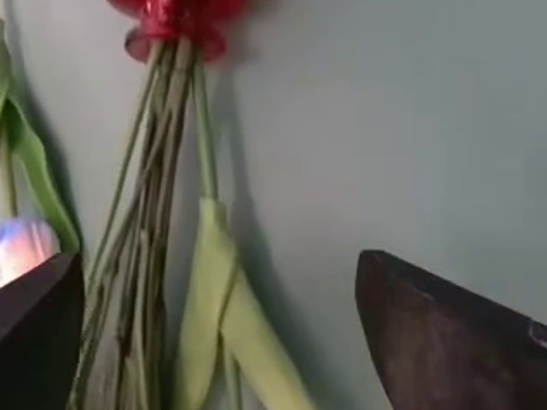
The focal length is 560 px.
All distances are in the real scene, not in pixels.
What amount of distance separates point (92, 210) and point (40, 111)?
0.166ft

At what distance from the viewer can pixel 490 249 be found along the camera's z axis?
0.613ft

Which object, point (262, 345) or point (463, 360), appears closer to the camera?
point (463, 360)

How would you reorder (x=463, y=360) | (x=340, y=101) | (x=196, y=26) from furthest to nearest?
(x=340, y=101) > (x=196, y=26) > (x=463, y=360)

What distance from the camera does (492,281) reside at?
0.609ft

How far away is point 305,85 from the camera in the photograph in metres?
0.203

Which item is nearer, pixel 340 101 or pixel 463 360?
pixel 463 360

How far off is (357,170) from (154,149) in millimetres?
68

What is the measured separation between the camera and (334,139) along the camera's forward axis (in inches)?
7.85

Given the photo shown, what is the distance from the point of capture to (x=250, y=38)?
8.23 inches

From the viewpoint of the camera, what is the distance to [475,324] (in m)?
0.080

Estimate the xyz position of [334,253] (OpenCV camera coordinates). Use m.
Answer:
(0.019, 0.016, 0.195)

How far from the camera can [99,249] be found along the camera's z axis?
0.680ft

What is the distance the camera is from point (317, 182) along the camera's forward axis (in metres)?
0.199

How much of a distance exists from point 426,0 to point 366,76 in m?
0.032

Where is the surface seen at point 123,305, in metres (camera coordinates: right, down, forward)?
(-0.050, 0.034, 0.183)

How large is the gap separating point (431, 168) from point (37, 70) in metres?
0.161

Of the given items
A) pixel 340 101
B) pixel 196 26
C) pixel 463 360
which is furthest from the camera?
pixel 340 101

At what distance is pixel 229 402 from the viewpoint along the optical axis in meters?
0.195

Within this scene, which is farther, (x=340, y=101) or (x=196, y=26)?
(x=340, y=101)

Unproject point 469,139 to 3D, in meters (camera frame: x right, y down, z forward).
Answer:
(0.061, -0.021, 0.191)

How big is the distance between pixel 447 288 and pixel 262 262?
110 mm

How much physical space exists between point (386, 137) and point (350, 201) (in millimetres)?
24
